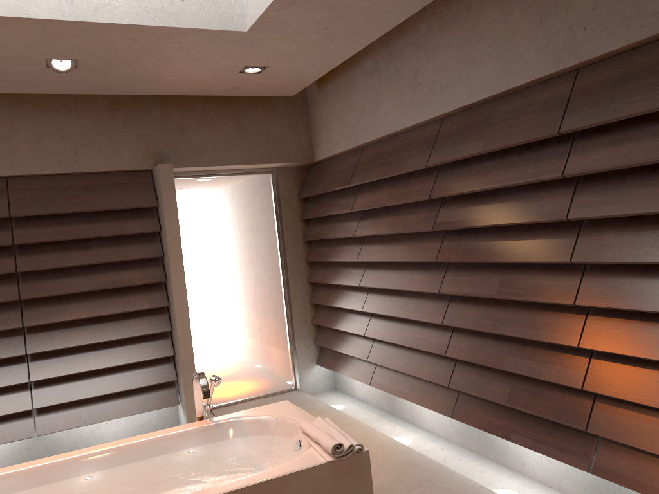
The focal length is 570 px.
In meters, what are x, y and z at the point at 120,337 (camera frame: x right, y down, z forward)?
(-1.52, 0.66, 4.16)

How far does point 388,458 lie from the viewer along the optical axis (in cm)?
342

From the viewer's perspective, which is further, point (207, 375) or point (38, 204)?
point (207, 375)

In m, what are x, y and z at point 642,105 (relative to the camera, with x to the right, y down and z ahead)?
(1.18, -0.53, 2.15)

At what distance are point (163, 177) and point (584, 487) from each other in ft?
10.7

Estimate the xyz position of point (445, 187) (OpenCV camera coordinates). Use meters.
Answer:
(0.66, -0.34, 3.28)

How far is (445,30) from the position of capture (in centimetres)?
322

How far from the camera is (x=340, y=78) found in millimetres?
4374

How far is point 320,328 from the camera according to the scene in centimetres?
519

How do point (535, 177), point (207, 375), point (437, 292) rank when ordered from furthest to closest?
point (207, 375) → point (437, 292) → point (535, 177)

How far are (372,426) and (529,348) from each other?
1681 mm

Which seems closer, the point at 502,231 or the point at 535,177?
the point at 535,177

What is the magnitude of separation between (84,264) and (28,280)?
374 mm

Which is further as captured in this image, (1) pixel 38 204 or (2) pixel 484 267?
(1) pixel 38 204

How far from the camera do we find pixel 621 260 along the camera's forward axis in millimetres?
2283

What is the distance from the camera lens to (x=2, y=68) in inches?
128

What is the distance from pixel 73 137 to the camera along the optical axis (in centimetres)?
412

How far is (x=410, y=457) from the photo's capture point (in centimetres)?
339

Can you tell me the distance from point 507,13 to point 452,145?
0.73m

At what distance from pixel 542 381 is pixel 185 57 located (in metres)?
2.68

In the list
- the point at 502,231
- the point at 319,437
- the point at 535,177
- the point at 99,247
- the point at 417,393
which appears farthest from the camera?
the point at 99,247

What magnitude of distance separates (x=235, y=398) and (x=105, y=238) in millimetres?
1741

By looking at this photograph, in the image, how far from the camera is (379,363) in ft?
13.6
